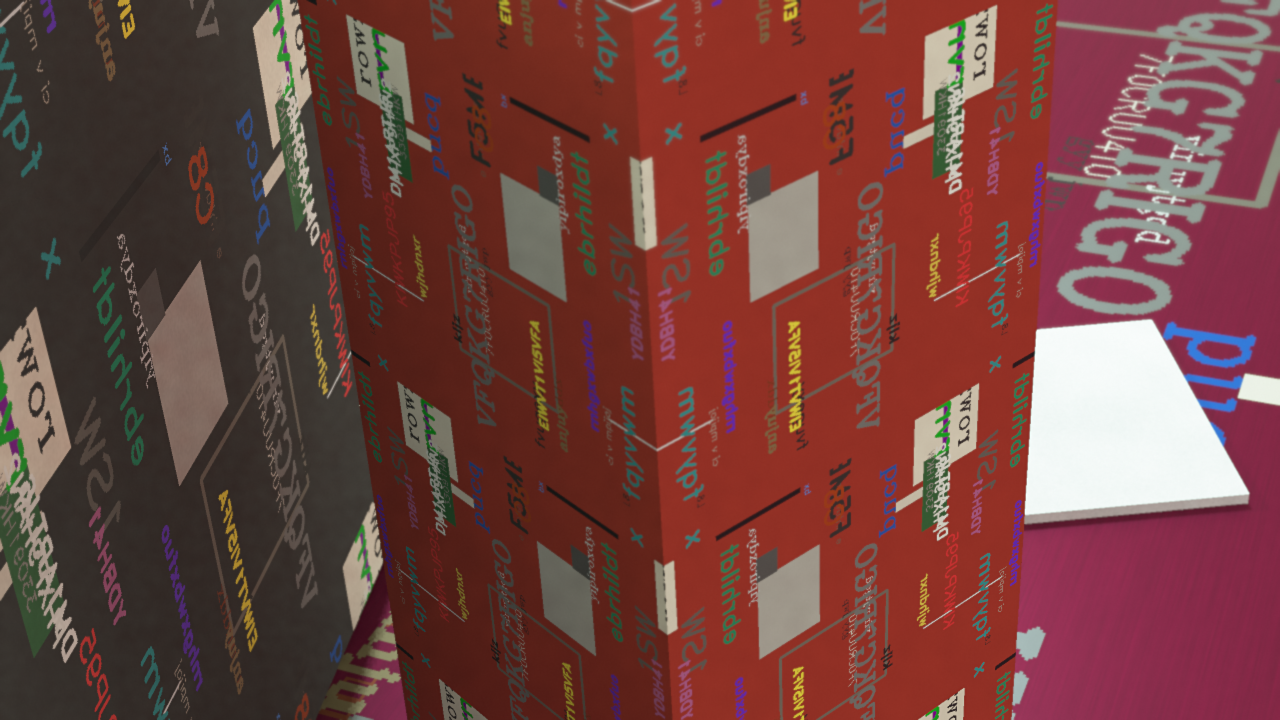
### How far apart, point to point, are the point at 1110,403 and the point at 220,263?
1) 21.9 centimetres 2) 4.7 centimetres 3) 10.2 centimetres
1

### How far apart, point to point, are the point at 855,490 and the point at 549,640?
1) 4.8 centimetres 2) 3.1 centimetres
1

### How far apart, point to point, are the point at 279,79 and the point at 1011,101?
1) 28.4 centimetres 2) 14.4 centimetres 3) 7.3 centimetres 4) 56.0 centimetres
2

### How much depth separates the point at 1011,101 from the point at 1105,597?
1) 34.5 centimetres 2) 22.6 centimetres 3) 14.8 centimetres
3

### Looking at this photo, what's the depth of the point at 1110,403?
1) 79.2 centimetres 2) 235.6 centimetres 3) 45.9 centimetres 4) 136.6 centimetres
3

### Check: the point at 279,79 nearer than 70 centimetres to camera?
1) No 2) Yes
2

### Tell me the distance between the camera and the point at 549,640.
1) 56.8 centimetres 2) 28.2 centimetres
2

